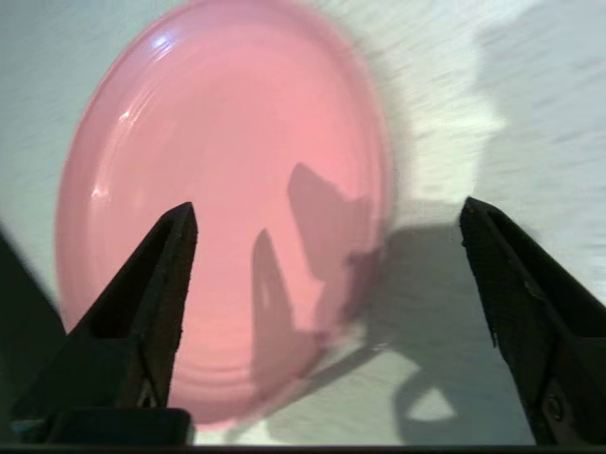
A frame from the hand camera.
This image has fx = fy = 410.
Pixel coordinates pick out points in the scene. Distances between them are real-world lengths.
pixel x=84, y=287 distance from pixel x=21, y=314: 9 centimeters
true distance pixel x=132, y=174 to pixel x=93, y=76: 11 centimeters
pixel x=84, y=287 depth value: 27 centimeters
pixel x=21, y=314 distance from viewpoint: 32 centimeters
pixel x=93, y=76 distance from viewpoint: 32 centimeters
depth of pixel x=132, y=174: 27 centimeters
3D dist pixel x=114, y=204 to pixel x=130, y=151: 4 centimeters
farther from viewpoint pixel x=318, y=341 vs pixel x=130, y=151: Pixel x=130, y=151
